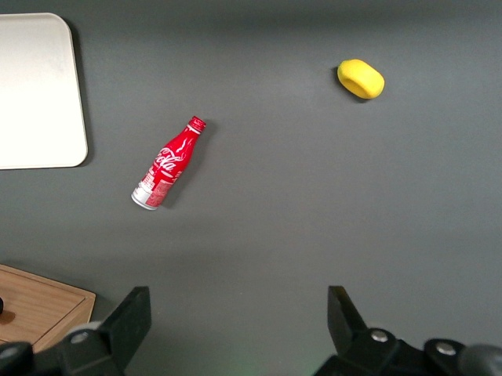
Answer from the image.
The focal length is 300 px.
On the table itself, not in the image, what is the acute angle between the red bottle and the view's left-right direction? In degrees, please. About 54 degrees.
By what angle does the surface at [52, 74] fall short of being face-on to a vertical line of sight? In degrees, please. About 0 degrees.
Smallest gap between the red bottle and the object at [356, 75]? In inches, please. About 10 inches.
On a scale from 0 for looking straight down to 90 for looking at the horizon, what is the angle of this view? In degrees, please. About 10 degrees.
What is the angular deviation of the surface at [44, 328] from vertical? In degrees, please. About 16 degrees.
